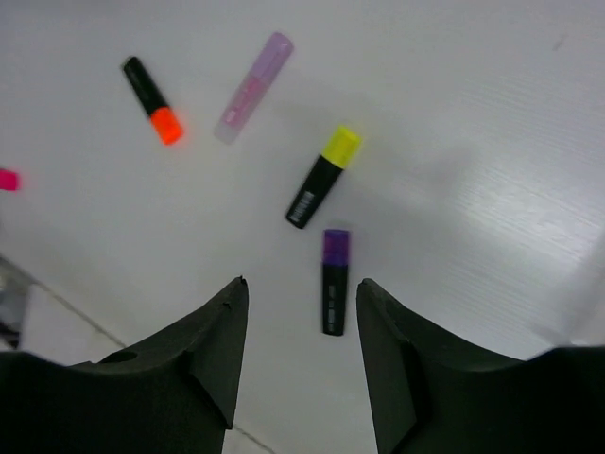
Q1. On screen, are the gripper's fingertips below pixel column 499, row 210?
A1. Yes.

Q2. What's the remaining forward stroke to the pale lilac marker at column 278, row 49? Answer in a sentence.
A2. The pale lilac marker at column 278, row 49 is 27.6 centimetres ahead.

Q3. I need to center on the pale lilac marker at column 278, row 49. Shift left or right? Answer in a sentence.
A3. It's left for the pale lilac marker at column 278, row 49.

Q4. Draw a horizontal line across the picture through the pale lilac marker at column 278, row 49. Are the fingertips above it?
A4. No.

